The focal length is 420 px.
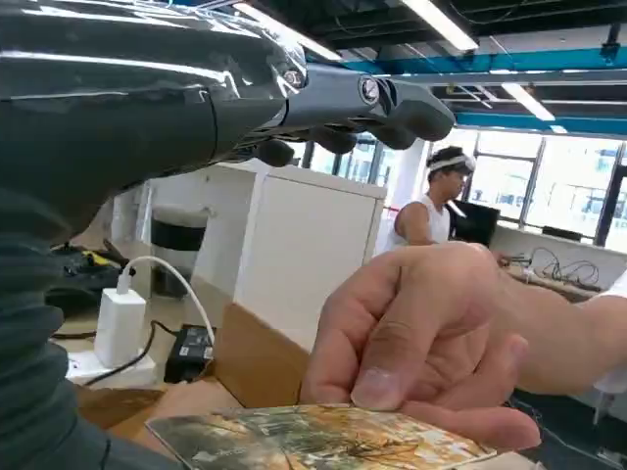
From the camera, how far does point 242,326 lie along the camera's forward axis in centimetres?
28.4

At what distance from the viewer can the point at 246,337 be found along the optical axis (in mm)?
283

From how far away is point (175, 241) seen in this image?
66.8 cm

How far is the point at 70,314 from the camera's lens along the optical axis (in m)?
0.54
